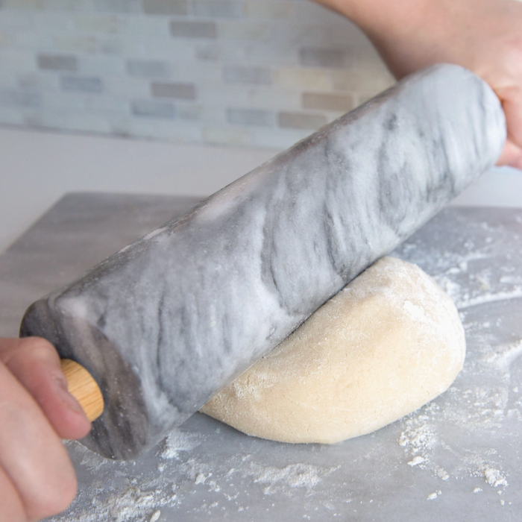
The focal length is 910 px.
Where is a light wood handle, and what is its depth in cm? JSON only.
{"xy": [83, 388], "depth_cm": 34.9}
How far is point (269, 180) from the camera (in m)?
0.406
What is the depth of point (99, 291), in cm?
35.6
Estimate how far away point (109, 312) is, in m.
0.351
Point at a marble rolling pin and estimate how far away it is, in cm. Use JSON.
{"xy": [263, 255], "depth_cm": 38.5}
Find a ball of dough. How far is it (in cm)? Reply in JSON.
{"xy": [353, 362], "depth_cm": 40.6}
